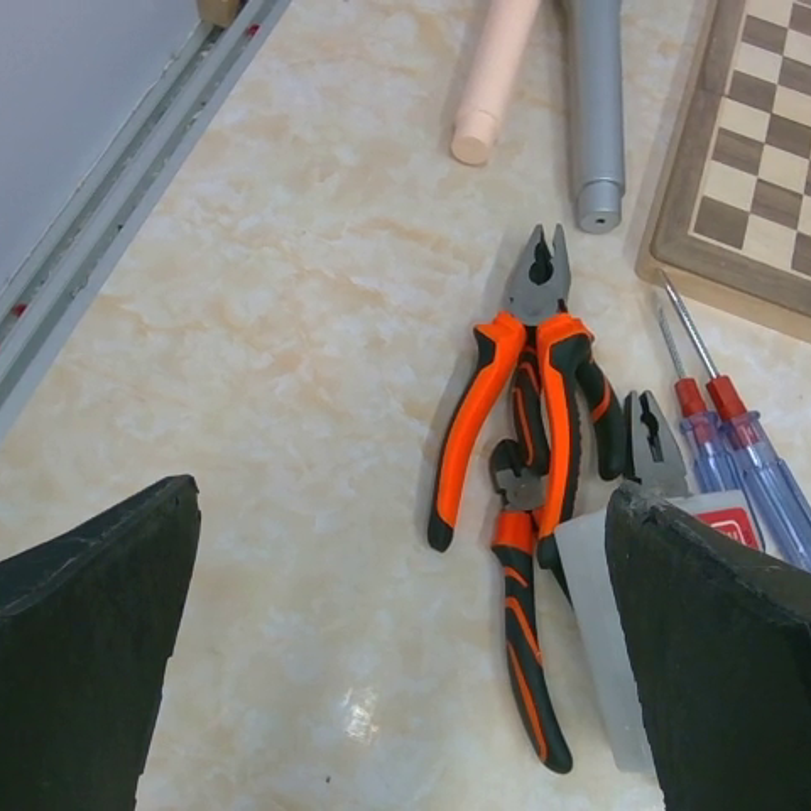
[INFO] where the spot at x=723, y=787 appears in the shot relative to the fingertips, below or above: below
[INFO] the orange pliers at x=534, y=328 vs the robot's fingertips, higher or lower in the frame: higher
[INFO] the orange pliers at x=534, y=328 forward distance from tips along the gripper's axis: 20.3 centimetres
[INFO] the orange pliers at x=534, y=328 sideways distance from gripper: 7.4 centimetres right
